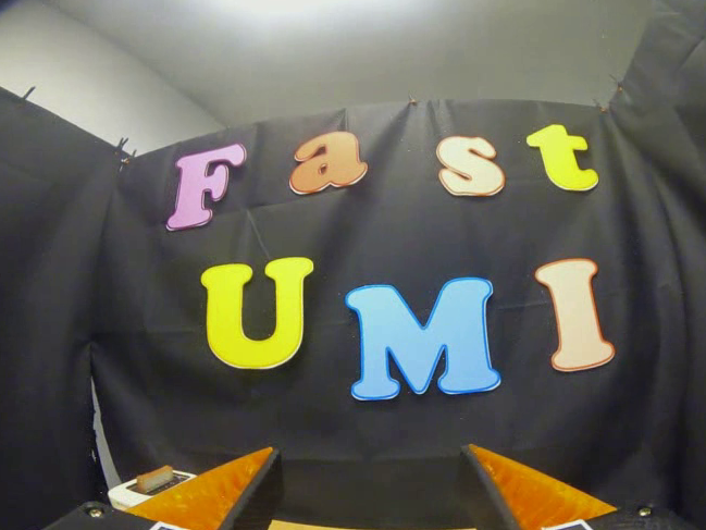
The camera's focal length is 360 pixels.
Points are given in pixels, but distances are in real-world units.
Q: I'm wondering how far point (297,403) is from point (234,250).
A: 0.471 m
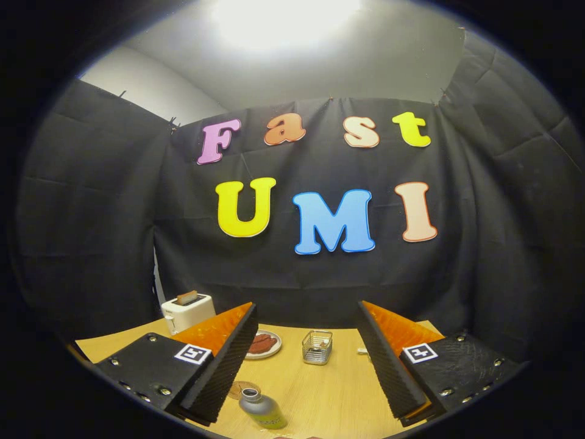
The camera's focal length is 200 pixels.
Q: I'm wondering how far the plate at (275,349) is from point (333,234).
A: 0.524 m
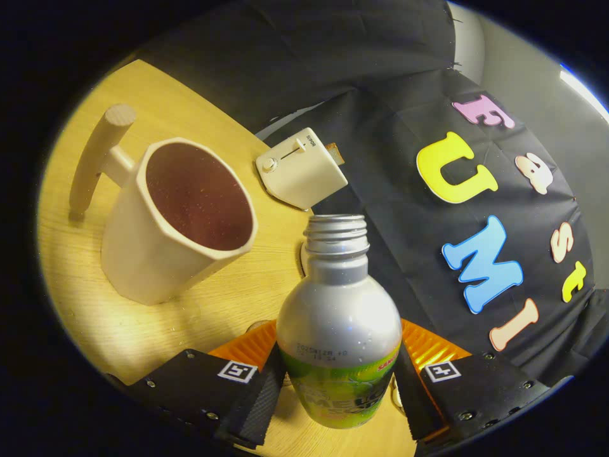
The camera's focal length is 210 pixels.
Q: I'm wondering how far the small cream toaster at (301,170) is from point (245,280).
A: 0.273 m
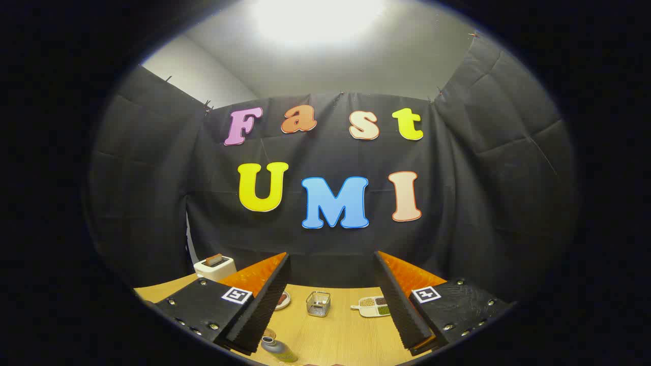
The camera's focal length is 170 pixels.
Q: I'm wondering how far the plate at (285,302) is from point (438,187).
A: 0.939 m
